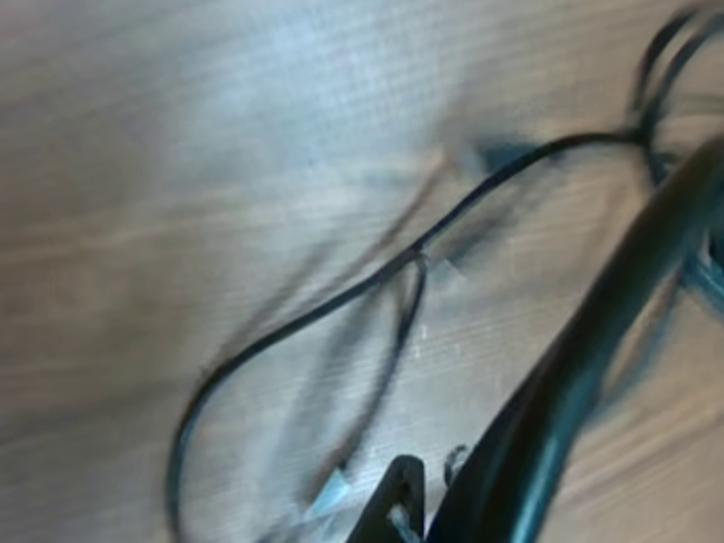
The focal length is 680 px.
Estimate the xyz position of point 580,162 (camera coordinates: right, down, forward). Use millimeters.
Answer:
(106, -53, 320)

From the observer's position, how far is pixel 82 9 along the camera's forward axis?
0.864ft

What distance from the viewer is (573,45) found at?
0.308 metres

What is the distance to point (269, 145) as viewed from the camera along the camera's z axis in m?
0.287

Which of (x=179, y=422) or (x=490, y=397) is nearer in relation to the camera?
(x=179, y=422)

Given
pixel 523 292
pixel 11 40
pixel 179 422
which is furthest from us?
pixel 523 292

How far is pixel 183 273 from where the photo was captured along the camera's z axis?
11.42 inches

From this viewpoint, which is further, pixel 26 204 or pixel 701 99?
pixel 701 99

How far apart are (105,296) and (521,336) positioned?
186 millimetres

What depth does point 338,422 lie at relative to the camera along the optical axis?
12.52 inches

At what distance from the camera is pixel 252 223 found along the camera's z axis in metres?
0.292

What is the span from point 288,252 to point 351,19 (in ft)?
0.332

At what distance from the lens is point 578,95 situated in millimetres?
313

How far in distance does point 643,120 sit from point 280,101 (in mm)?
177

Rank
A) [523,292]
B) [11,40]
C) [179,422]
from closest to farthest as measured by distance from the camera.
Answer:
[11,40] < [179,422] < [523,292]

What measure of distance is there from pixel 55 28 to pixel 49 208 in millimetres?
67

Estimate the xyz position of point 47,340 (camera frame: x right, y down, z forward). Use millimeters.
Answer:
(-121, 27, 284)

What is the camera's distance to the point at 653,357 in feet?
1.158

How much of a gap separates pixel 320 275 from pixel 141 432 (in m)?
0.098

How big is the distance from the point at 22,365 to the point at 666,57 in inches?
12.53

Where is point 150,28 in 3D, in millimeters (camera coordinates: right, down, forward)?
(-80, -93, 269)

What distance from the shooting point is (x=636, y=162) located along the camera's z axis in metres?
0.327
